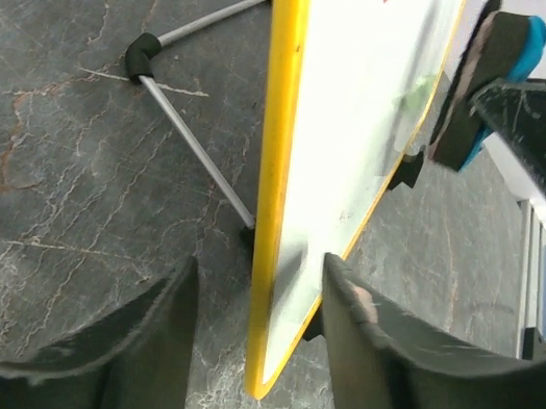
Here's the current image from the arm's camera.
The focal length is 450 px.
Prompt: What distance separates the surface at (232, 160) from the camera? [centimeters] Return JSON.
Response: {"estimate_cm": 23.4}

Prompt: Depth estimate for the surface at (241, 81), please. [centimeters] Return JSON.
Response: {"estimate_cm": 25.6}

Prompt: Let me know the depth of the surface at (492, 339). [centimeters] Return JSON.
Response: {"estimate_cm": 40.7}

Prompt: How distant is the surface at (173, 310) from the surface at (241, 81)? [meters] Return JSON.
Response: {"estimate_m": 0.181}

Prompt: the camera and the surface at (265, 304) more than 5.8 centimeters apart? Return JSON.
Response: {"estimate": true}

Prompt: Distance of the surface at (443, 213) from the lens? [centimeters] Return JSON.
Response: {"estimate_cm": 40.5}

